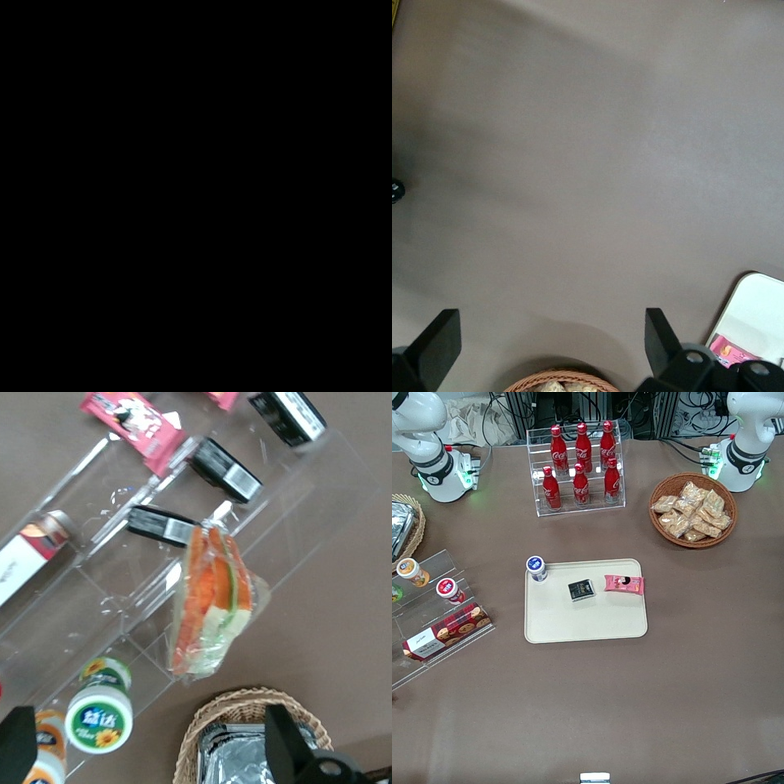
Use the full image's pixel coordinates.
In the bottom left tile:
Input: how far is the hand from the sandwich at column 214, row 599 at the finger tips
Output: 14.8 centimetres.
